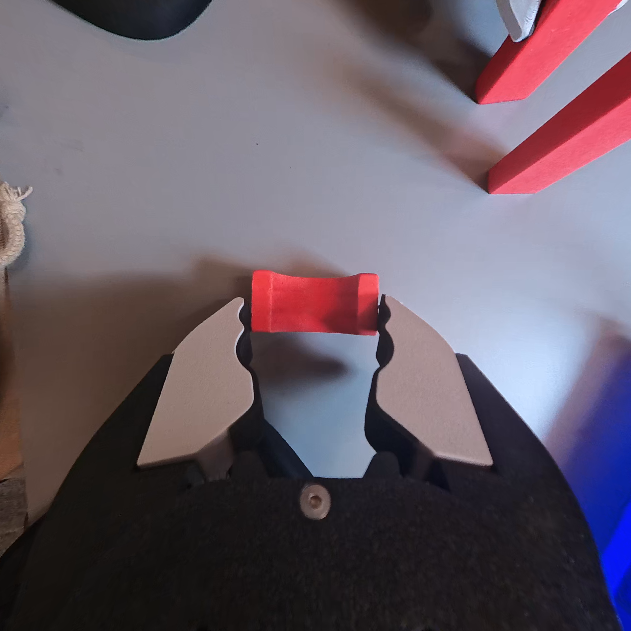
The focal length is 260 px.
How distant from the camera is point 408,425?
6.7 cm

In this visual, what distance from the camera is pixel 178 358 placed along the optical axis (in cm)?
8.8

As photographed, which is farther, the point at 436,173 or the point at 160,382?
the point at 436,173

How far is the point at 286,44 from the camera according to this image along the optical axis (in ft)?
0.52

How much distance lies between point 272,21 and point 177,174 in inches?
4.25

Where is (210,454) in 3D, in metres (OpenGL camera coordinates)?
(-0.025, -0.033, -0.063)

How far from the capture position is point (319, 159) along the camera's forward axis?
0.16 metres

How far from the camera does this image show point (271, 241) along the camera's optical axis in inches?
6.19

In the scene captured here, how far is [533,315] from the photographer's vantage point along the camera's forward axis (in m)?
0.16

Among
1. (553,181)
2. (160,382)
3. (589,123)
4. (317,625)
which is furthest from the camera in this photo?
(553,181)

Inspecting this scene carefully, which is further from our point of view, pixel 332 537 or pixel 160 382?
pixel 160 382

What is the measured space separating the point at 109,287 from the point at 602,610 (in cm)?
21.1

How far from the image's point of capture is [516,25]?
11.8 centimetres

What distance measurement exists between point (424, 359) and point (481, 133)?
0.16 meters

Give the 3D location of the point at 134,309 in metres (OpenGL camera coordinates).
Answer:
(-0.107, 0.004, -0.156)

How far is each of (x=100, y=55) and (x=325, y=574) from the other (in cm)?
26.1

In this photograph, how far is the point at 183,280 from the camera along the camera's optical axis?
15.6 centimetres

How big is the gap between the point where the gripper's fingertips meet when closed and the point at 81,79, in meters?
0.19

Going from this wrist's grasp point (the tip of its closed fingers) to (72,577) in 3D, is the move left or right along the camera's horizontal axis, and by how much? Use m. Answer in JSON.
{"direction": "left", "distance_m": 0.040}

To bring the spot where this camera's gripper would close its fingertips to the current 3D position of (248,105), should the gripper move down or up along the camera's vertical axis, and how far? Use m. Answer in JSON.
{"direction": "up", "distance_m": 0.117}

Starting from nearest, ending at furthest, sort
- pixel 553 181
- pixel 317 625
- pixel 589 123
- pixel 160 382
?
pixel 317 625
pixel 160 382
pixel 589 123
pixel 553 181

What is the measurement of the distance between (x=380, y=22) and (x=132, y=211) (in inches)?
7.32

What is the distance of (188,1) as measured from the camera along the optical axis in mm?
149

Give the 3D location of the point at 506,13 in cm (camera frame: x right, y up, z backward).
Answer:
(8.5, 13.4, -11.8)

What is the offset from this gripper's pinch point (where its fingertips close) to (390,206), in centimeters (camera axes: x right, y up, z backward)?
(4.5, 5.7, -1.4)

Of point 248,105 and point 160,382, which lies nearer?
point 160,382

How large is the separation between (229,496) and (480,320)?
16.0cm
